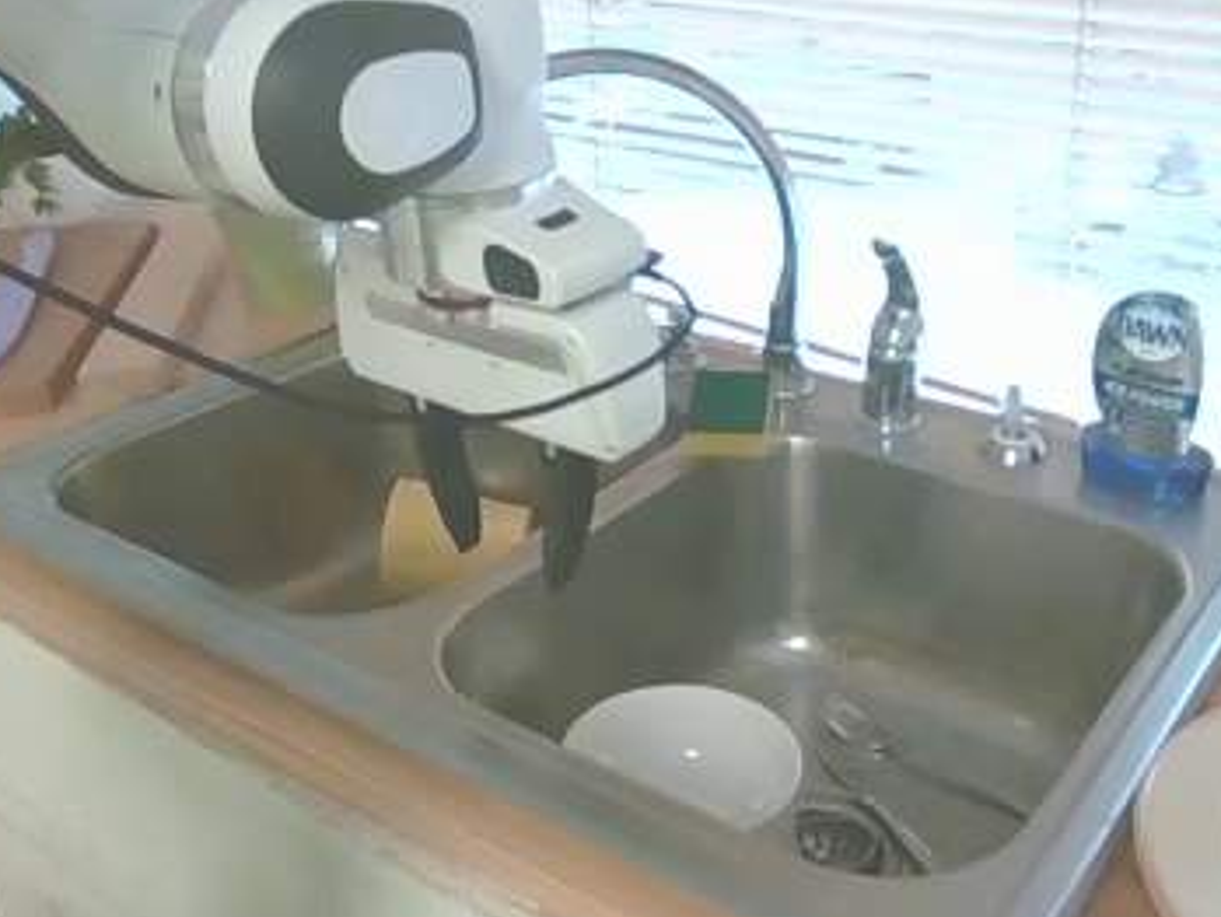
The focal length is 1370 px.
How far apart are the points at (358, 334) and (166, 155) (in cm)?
19.1
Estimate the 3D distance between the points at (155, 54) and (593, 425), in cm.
23.8
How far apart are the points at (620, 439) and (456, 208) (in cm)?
12.8
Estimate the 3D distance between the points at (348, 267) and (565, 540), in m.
0.181
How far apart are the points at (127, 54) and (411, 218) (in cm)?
13.2
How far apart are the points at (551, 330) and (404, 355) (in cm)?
12.9
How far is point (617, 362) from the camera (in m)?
0.622
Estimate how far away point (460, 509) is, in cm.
75.4
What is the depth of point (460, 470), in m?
0.747
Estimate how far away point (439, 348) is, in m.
0.686
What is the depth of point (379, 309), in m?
0.710
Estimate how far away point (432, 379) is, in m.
0.700
